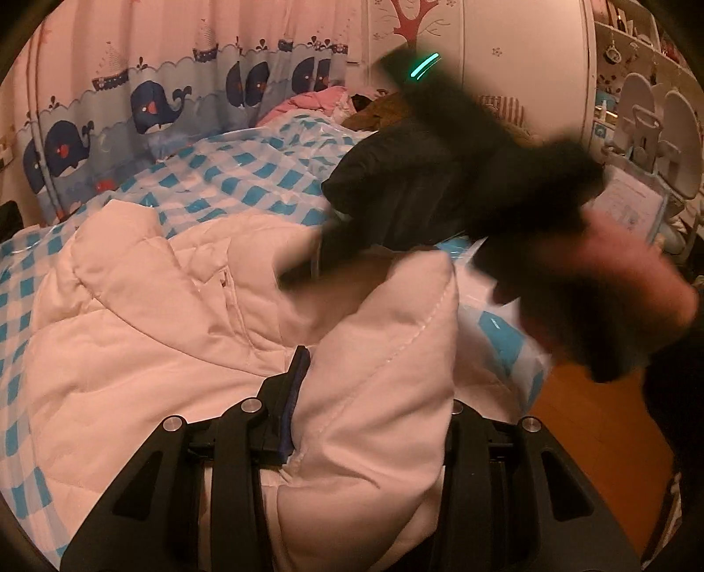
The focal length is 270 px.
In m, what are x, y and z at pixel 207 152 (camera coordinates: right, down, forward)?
(-0.452, -0.438, 0.704)

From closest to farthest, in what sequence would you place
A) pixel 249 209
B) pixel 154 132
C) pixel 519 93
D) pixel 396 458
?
1. pixel 396 458
2. pixel 249 209
3. pixel 154 132
4. pixel 519 93

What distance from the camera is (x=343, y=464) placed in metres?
0.062

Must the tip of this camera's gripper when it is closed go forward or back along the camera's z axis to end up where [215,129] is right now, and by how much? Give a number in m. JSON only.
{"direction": "forward", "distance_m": 0.781}

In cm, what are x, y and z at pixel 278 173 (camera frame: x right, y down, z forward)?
(-18.4, -30.2, 64.7)

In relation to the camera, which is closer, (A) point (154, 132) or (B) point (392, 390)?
(B) point (392, 390)

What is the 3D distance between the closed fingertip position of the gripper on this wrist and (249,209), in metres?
0.487

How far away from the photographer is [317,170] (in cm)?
64.6

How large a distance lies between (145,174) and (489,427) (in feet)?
3.165

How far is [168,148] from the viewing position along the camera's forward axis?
2.539 ft

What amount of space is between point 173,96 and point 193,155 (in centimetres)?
36.5

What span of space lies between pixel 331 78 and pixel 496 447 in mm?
1713

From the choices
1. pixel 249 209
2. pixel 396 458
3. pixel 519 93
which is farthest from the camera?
pixel 519 93

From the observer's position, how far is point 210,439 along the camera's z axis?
0.068m

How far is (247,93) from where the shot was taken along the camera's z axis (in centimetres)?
93.8

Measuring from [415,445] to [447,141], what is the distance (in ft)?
0.311

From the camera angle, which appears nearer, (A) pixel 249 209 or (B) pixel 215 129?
(A) pixel 249 209

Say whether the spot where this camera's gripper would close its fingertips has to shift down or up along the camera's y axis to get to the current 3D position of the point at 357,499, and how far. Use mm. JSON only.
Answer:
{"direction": "down", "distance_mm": 21}

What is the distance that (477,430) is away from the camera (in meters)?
0.071

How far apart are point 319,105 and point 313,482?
4.730ft

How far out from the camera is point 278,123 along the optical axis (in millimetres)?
921

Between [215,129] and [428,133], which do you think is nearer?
[428,133]

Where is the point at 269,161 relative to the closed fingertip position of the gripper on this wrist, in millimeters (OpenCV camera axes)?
(-226, -402, 566)

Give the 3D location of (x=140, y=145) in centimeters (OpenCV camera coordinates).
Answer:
(-78.5, -54.4, 69.3)

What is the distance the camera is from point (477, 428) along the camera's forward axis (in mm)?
71

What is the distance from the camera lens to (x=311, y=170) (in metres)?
0.656
